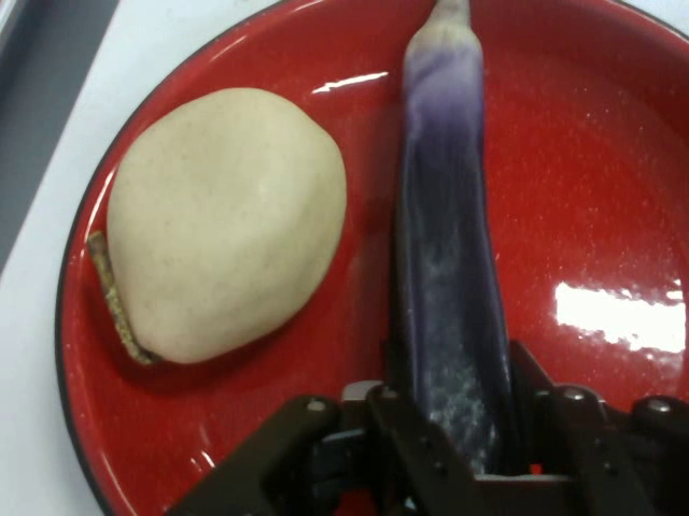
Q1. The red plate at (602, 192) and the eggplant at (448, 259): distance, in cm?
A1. 9

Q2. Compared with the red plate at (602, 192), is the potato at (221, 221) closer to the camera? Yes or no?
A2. Yes

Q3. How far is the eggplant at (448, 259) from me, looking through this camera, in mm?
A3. 188

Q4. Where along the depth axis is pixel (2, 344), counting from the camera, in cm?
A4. 24

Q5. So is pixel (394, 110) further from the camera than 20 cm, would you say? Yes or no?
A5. Yes

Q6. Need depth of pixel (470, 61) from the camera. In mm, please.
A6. 229

